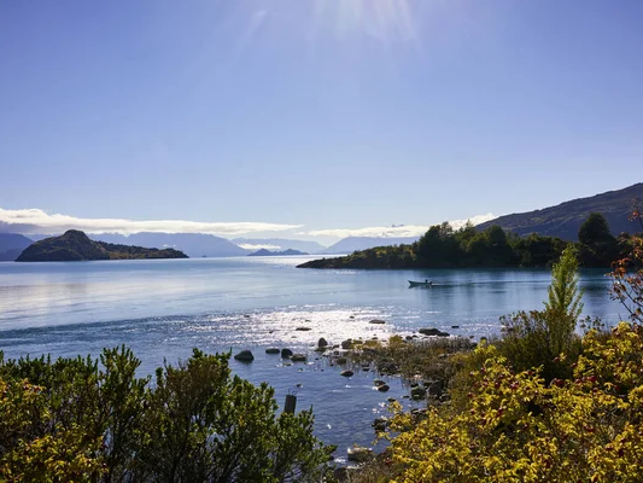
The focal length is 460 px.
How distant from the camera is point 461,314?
57664 millimetres

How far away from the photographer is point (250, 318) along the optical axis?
58011 mm

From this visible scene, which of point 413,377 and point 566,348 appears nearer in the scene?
point 566,348

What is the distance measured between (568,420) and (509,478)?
1.48m

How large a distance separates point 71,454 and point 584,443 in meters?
7.06

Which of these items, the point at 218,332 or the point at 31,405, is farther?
the point at 218,332

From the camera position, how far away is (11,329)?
164 feet

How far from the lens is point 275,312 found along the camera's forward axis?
63.5 m

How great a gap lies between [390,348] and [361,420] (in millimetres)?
15137

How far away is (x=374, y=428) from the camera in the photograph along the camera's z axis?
2083 centimetres

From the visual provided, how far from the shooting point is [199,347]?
40750mm

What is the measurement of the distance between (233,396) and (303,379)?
2045 cm

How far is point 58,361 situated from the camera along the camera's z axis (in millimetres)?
10075

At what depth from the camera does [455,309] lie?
62.2m

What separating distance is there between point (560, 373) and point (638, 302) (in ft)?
33.7

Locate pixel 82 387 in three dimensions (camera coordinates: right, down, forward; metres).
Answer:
(-4.68, 2.86, 9.11)

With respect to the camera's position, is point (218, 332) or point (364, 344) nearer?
point (364, 344)

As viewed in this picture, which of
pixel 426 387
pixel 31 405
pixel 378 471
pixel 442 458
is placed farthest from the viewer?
pixel 426 387

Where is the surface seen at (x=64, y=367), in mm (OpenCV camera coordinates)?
(-5496, 2704, 9947)

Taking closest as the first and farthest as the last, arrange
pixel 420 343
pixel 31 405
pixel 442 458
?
pixel 442 458
pixel 31 405
pixel 420 343

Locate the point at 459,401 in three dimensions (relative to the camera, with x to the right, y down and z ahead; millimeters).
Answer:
(4762, 5542, 15925)

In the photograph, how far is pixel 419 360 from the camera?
32.5 meters

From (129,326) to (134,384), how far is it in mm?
46745
